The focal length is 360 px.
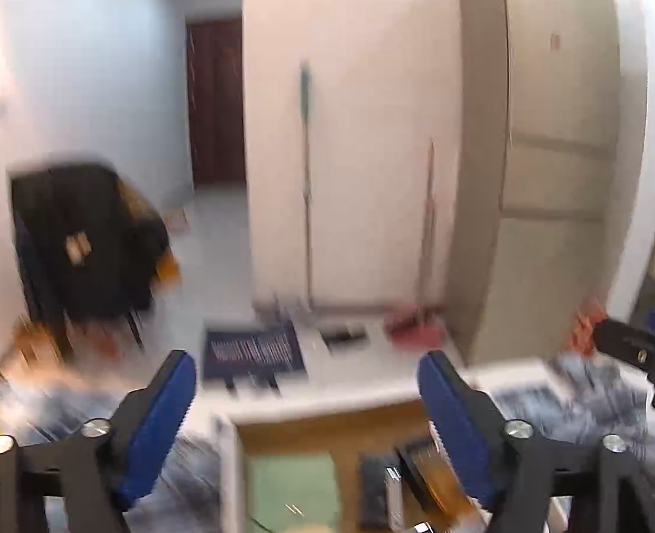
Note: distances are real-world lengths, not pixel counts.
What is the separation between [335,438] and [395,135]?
4.550 feet

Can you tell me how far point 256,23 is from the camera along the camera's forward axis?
1.26 meters

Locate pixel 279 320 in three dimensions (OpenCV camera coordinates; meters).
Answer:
(-0.234, 0.267, 1.779)

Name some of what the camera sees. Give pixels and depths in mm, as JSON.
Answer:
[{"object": "nail clipper", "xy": [394, 495], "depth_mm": 235}]

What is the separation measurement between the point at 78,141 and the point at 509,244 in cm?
248.0

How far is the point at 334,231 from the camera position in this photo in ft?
5.38

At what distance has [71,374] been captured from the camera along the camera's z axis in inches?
50.72

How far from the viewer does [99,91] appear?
2.00 meters

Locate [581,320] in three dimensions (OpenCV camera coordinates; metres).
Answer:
(1.124, 0.244, 1.308)

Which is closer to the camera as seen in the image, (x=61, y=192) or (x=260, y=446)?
(x=260, y=446)

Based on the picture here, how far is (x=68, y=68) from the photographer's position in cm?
159.6

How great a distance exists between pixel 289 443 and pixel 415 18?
1.59 m

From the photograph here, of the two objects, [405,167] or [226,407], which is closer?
[226,407]

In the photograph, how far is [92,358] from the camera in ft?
4.63

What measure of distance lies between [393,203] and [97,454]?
5.236 ft

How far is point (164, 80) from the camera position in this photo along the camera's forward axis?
306.9 centimetres

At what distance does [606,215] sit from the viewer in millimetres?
1101

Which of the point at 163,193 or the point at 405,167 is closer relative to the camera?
the point at 405,167
